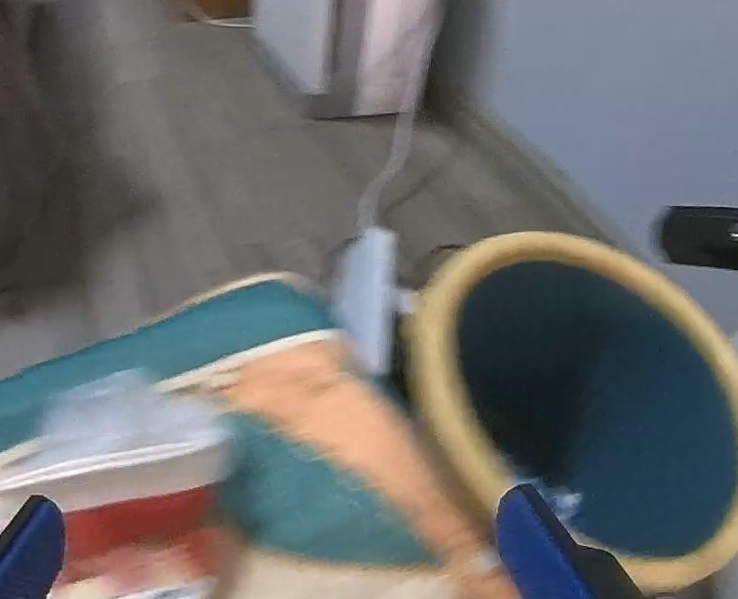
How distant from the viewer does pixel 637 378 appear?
0.42 metres

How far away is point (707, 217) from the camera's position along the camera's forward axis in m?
0.15

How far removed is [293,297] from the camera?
35.3cm

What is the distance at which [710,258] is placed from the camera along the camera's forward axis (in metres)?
0.15

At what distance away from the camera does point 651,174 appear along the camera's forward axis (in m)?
0.69

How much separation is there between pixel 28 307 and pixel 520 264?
568 millimetres

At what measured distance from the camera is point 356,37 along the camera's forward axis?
0.91m

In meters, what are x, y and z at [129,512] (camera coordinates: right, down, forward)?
(-0.094, 0.084, 0.193)

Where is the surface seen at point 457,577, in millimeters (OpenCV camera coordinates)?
(46, 131, 239)

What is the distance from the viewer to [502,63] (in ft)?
2.95

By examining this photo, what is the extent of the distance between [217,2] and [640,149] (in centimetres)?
116.8

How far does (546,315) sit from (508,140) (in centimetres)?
59.8

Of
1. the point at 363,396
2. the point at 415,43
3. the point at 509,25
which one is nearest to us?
the point at 363,396

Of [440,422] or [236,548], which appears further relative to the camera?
[440,422]

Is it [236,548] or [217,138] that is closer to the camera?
[236,548]

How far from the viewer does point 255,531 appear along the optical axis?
24.3cm

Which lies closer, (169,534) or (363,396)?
(169,534)

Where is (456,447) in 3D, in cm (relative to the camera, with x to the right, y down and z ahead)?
(4.3, 6.9, 25.6)

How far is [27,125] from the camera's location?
0.63 metres

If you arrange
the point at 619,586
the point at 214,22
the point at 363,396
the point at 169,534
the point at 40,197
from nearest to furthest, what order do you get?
the point at 619,586, the point at 169,534, the point at 363,396, the point at 40,197, the point at 214,22

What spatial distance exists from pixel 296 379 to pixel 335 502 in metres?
0.07

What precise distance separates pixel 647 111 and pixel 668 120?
1.42 inches

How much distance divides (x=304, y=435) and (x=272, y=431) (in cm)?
1.7
